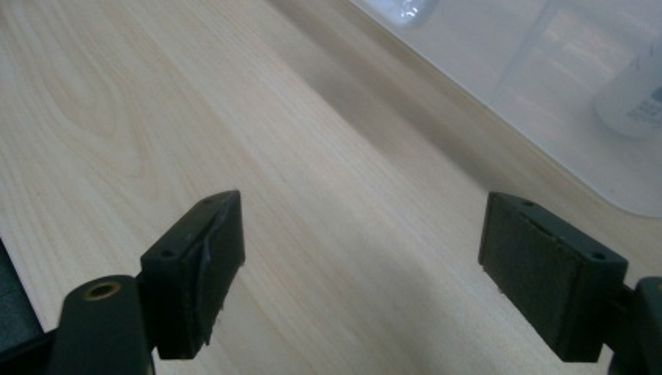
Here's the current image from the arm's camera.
Point (133, 24) is how far from point (345, 350), in centimetres? -> 20.9 cm
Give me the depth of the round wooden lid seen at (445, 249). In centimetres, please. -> not in the image
Any box wall in view? (Y/N) -> Y
